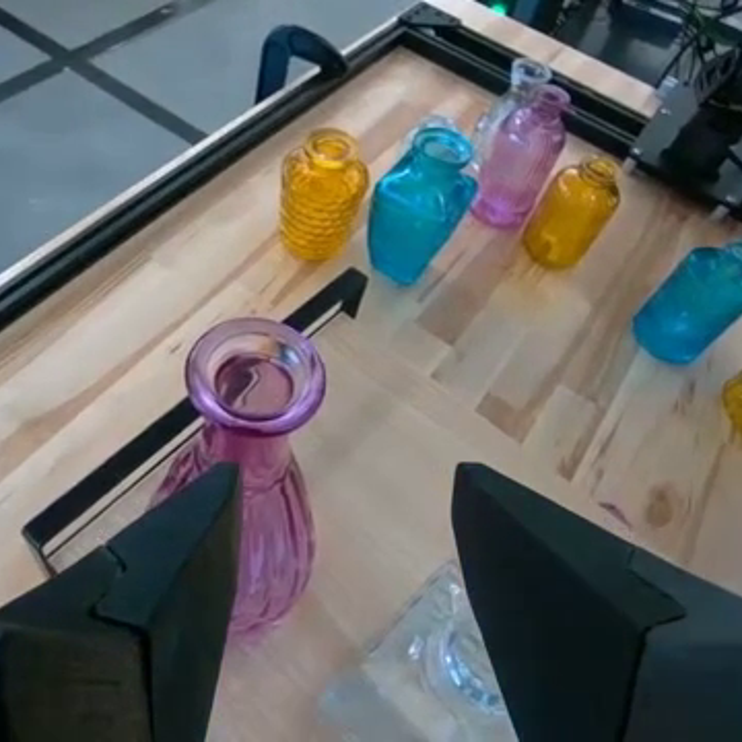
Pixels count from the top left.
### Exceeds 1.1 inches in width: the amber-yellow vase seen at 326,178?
yes

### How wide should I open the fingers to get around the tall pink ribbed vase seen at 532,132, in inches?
about 2.3 inches

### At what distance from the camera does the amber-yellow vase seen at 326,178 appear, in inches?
about 20.9 inches

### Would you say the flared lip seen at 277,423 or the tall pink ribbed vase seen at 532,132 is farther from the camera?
the tall pink ribbed vase

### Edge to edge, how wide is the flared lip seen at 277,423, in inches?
about 1.3 inches

